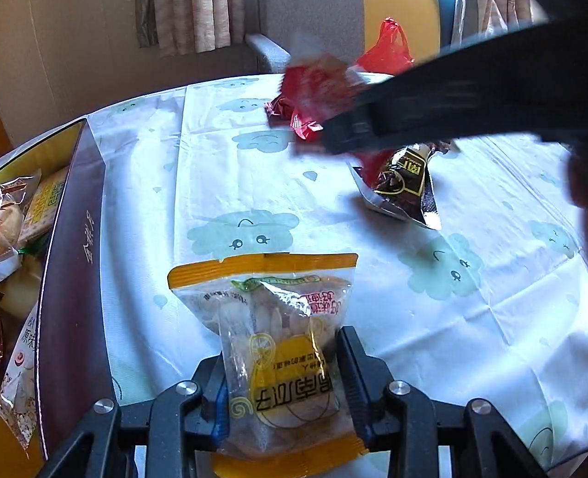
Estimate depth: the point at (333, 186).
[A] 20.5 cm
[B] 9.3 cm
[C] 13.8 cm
[A] 20.5 cm

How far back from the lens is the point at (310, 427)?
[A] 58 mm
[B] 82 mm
[B] 82 mm

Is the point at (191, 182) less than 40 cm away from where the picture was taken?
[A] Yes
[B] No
[A] Yes

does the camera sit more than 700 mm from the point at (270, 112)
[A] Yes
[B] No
[B] No

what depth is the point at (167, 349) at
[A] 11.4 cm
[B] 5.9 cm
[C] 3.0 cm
[A] 11.4 cm

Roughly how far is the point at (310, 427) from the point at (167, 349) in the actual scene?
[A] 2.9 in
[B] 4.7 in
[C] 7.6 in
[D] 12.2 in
[A] 2.9 in

